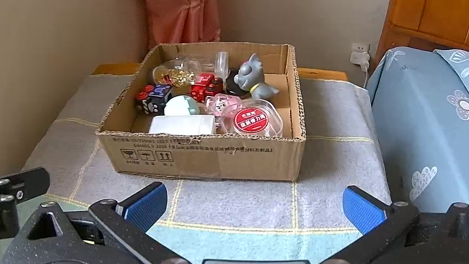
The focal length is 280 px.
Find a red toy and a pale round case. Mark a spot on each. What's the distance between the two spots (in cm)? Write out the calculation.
Red toy: pixel (206, 86), depth ≈ 43.2 cm
Pale round case: pixel (181, 106), depth ≈ 39.1 cm
Gap across the image ≈ 4.6 cm
Depth gap = 43.2 − 39.1 = 4.1 cm
Distance = √(gap across the image² + depth gap²) = √(4.6² + 4.1²) = 6.2 cm
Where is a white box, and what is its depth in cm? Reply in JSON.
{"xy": [183, 124], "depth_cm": 34.2}
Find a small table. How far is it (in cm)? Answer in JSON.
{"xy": [339, 165], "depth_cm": 37.3}
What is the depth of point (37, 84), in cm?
42.2
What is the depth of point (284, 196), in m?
0.333
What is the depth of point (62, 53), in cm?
49.0
